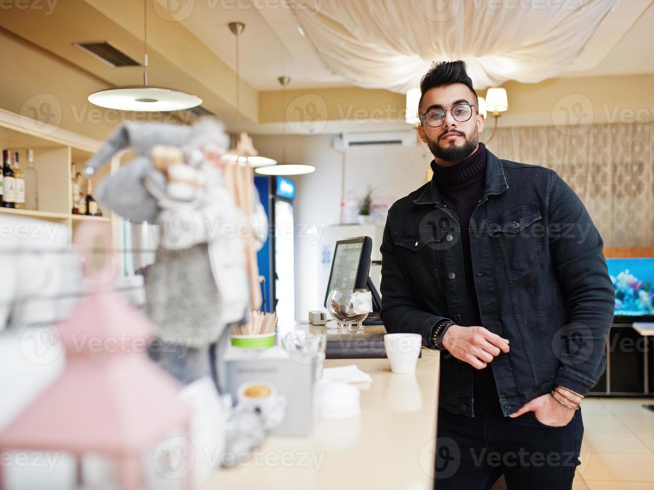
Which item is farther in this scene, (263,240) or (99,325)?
(263,240)

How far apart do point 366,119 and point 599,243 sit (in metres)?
5.11

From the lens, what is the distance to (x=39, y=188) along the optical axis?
3.64 metres

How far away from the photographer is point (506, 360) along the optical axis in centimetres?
160

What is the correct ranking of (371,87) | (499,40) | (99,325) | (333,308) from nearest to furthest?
(99,325)
(333,308)
(499,40)
(371,87)

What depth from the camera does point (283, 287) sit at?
7389 mm

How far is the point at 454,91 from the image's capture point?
1752mm

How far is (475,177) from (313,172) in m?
5.91

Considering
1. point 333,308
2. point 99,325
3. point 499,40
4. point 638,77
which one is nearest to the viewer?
point 99,325

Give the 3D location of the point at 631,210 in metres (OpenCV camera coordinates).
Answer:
(3.44, -0.39, 6.32)

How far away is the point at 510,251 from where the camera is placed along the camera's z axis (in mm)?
1653

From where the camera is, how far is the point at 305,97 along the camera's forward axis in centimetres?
650

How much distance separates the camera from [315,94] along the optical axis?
21.3 feet

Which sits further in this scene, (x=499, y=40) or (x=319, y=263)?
(x=319, y=263)

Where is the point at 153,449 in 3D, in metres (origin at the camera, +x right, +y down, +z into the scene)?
(-0.17, 0.20, 0.57)

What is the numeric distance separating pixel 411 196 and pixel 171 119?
150 inches

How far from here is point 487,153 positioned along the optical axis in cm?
180

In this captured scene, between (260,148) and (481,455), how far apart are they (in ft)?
20.1

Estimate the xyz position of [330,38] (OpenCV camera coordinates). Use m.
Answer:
(0.02, -1.18, 3.24)

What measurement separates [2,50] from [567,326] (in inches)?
147

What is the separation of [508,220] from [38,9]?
9.48 ft

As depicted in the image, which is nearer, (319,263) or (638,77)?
(638,77)

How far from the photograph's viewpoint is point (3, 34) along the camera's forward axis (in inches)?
144
